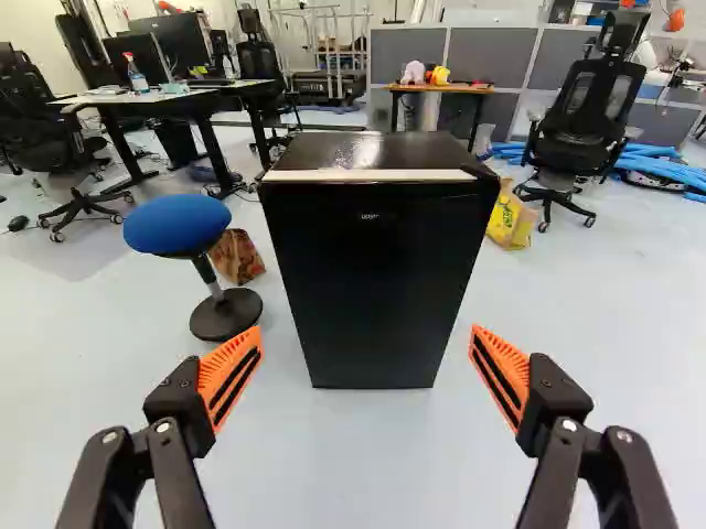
Is the surface at x=556, y=416 more in the foreground than the blue seat @ x=177, y=223? True or false?
true
What's the depth to the surface at x=73, y=52?
around 310 centimeters
Distance from the blue seat @ x=177, y=223 to the surface at x=127, y=42?
around 188 centimeters
which is deeper the brown bag @ x=237, y=258 or the fridge @ x=375, y=277
the brown bag
distance camera the surface at x=469, y=41
around 252 centimeters
